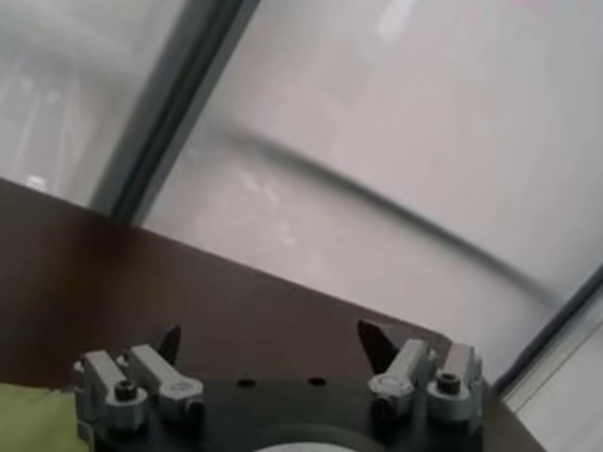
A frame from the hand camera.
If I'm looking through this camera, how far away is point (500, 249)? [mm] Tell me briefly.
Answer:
The depth of point (500, 249) is 1127 mm.
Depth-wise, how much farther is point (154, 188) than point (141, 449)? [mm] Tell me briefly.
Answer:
Subtracting the depth of point (141, 449) from that of point (154, 188) gives 659 mm.
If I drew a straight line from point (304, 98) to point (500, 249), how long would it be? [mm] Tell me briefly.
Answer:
Point (500, 249) lies at a distance from point (304, 98) of about 595 mm.
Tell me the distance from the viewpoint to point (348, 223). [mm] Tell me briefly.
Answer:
From the viewpoint of this photo, point (348, 223) is 965 mm away.
